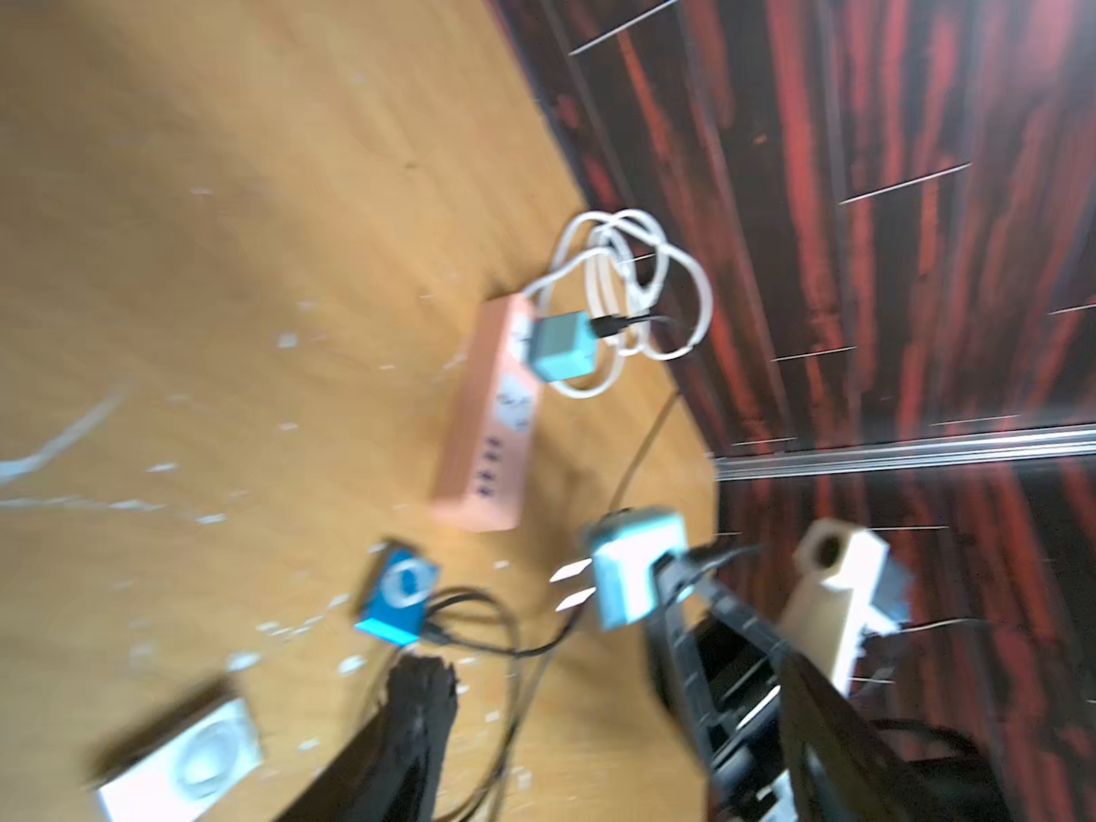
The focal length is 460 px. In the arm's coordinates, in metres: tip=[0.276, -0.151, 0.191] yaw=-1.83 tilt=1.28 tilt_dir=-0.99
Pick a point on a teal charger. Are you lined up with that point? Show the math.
Teal charger: at (633, 570)
Where the gripper would land if lowered vertically: (149, 639)
Error right in the image ≈ 0.092 m
Error up in the image ≈ 0.022 m
Image right, in the arm's axes = (cos(yaw), sin(yaw)) = (cos(-1.83), sin(-1.83)) = (-0.256, -0.967)
Image up, in the arm's axes = (-sin(yaw), cos(yaw)) = (0.967, -0.256)
Move = error right * image right + error up * image up = 0.092 * (-0.256, -0.967) + 0.022 * (0.967, -0.256) = (-0.002, -0.095) m
New position = tip + move = (0.276, -0.151) + (-0.002, -0.095) = (0.274, -0.246) m
Distance to move = sqrt((-0.002)^2 + (-0.095)^2) = 0.095 m
Lined up (within 0.02 m)? 0.095 >= 0.02, so no
